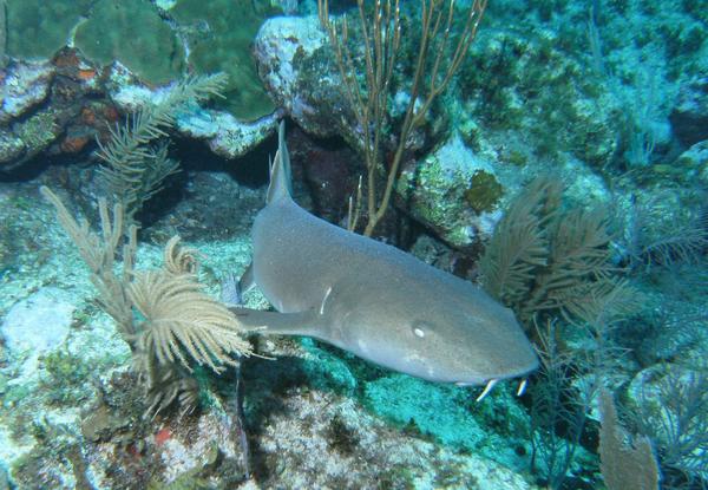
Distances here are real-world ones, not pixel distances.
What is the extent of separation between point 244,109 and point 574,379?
5.79m

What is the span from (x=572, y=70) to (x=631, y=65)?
4540 millimetres

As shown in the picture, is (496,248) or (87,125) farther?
(87,125)

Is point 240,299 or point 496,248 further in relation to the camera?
point 496,248

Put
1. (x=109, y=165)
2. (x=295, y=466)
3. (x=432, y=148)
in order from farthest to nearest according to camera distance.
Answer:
(x=109, y=165) → (x=432, y=148) → (x=295, y=466)

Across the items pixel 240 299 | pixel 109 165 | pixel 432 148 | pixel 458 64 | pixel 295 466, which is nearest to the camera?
pixel 295 466

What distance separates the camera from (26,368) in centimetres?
265

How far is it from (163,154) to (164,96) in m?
0.84

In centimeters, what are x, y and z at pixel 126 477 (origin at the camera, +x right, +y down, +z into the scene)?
(-126, 129, 215)

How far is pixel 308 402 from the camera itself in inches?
119

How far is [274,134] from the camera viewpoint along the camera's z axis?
6.36 m

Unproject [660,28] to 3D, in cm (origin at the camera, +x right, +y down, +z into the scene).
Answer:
(783, -552, 988)

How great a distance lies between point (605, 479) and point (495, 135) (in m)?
4.91

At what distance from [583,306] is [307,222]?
328cm

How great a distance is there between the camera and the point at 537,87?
21.6 ft

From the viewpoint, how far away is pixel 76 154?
600cm

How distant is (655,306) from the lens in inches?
199

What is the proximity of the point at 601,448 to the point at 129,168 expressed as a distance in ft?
19.0

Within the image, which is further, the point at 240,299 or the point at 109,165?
the point at 109,165

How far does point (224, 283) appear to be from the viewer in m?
3.24

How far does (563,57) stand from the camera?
6.71m

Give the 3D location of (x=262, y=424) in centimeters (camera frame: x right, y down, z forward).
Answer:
(-65, 128, 277)

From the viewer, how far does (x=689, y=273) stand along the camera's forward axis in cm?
502
